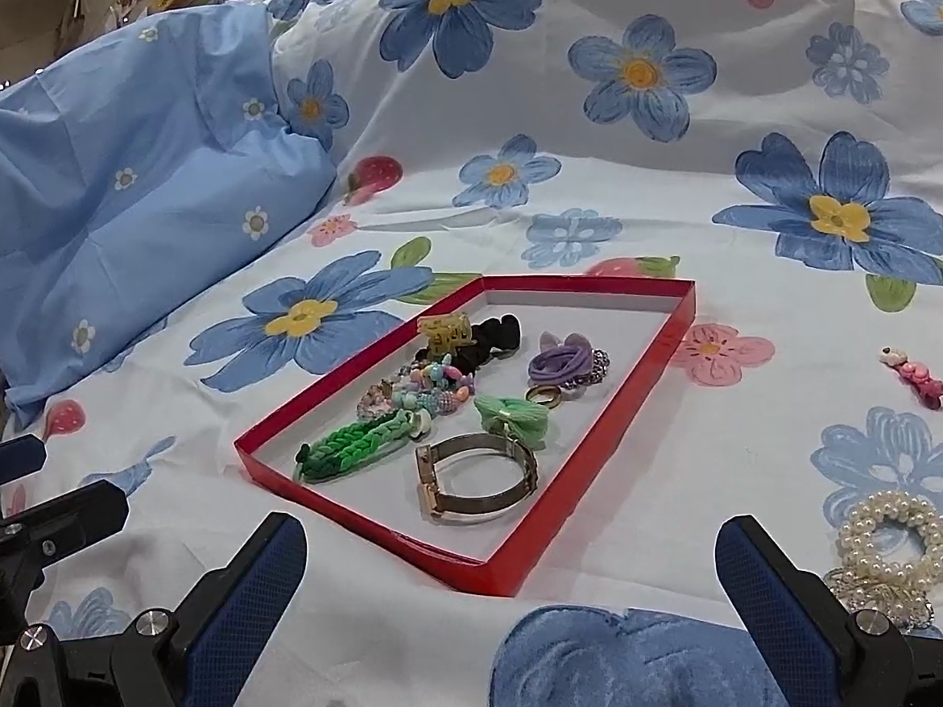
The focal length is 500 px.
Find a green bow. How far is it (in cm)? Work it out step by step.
Pixel: (514, 418)
Endpoints: (474, 400), (547, 432)
Size in the image = √((547 − 474)² + (432 − 400)²) = 80 px
True size ≈ 4.5 cm
Depth = focal length × true size ÷ size in the image = 500 × 4.5 ÷ 80 = 28.1 cm
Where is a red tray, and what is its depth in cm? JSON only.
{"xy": [570, 490], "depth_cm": 21.7}
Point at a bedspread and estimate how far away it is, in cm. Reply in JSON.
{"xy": [659, 208], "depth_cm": 52.1}
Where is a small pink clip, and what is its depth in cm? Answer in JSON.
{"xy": [914, 378], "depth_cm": 23.6}
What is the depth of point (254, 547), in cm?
8.7
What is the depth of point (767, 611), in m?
0.079
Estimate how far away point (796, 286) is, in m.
0.360
